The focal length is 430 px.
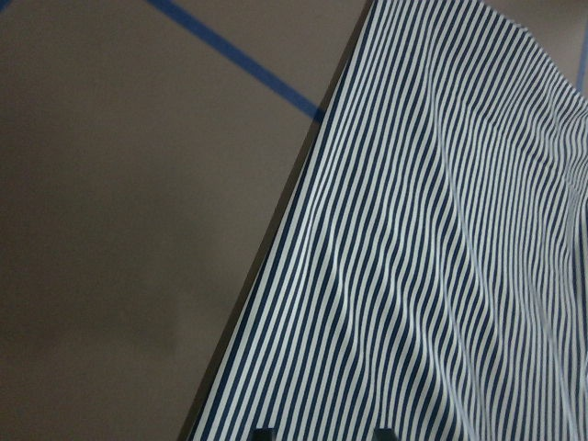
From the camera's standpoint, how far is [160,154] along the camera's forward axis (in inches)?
8.67

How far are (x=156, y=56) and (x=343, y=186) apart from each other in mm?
131

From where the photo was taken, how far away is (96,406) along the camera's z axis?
0.624ft

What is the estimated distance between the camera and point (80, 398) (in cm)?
18.8

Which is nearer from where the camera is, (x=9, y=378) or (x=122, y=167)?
(x=9, y=378)

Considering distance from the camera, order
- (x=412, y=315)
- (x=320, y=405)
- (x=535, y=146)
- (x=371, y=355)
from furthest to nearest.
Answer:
(x=535, y=146)
(x=412, y=315)
(x=371, y=355)
(x=320, y=405)

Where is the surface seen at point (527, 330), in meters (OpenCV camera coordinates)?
(0.190, 0.087, 0.346)

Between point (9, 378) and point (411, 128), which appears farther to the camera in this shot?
point (411, 128)

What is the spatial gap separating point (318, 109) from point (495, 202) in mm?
183

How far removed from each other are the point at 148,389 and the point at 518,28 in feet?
1.345

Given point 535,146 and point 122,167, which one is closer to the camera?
point 122,167

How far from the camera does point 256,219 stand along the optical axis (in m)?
0.240

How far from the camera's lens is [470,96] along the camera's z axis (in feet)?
1.171

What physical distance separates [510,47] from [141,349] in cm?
38.6

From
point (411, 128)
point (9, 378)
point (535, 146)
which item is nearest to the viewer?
point (9, 378)

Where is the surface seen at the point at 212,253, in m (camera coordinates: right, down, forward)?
(-0.043, 0.016, 0.225)

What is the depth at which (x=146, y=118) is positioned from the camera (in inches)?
8.67

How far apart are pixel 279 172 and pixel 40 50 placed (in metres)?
0.133

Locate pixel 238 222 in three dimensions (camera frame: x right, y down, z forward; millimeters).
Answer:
(-31, 0, 235)

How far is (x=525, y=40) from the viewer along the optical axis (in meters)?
0.384

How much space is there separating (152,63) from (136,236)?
0.304 ft

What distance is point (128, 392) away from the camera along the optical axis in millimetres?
197

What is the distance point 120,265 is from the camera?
0.668 ft
